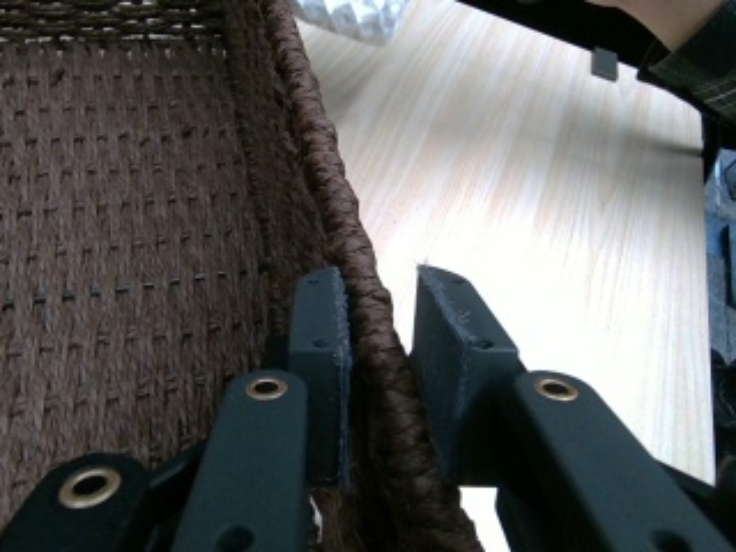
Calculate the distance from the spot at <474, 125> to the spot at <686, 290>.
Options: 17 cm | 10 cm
17 cm
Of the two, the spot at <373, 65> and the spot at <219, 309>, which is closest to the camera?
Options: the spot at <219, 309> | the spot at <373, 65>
the spot at <219, 309>
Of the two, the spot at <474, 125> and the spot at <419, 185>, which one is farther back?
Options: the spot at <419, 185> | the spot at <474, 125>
the spot at <474, 125>
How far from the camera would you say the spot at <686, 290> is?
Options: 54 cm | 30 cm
30 cm
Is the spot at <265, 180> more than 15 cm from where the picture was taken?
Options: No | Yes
Yes
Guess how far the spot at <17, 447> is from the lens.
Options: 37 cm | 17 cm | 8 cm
17 cm
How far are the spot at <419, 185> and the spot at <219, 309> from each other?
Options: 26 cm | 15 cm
15 cm
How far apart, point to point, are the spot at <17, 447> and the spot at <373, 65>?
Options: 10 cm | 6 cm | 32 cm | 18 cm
32 cm
